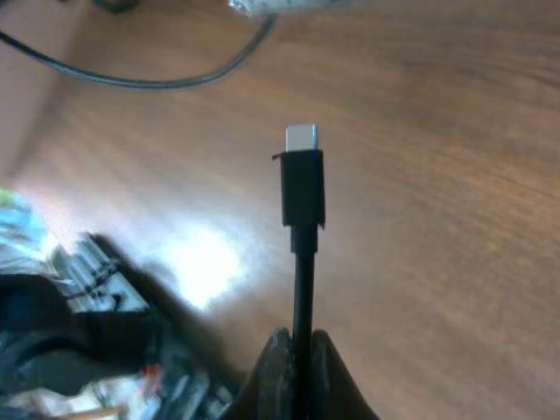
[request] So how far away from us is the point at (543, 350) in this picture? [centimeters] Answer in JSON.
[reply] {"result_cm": 22.2}
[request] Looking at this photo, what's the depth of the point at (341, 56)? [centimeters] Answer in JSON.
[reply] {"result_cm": 36.2}
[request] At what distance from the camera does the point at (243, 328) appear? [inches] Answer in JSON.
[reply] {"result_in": 14.1}
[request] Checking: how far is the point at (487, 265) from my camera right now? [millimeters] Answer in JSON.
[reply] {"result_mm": 250}
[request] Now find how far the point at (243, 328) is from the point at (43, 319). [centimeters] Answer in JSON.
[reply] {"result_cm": 15.8}
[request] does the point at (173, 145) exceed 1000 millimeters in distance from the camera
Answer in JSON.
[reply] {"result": false}
